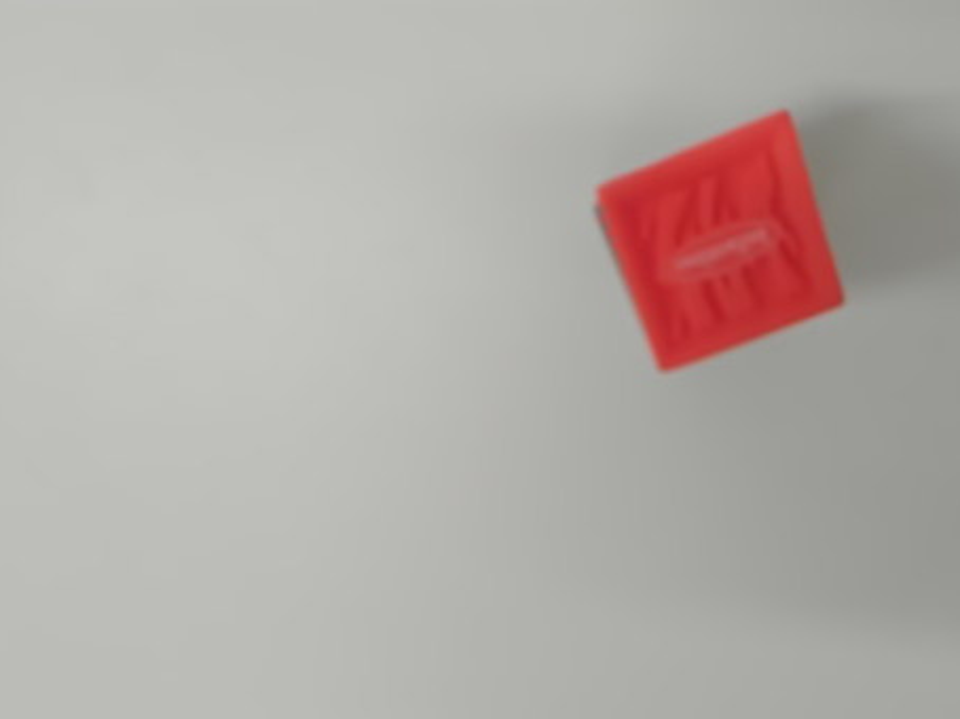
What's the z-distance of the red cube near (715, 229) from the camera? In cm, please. Approx. 29.3cm
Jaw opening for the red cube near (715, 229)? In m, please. Approx. 0.054m
